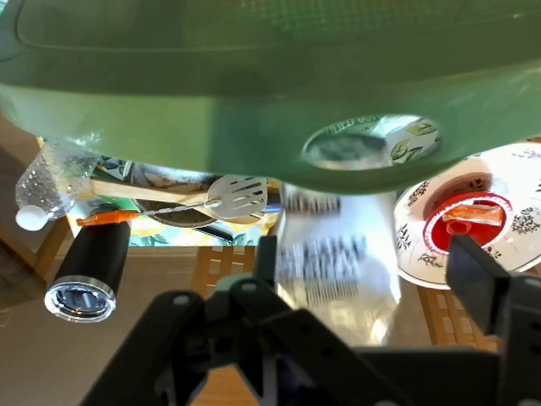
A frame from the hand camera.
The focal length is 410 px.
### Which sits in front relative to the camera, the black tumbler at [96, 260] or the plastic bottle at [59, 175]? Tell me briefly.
Going with the plastic bottle.

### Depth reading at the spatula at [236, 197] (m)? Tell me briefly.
Roughly 0.608 m.

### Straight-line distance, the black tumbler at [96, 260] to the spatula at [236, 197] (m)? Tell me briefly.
approx 0.226 m

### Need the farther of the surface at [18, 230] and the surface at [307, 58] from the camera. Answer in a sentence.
The surface at [18, 230] is the more distant one.

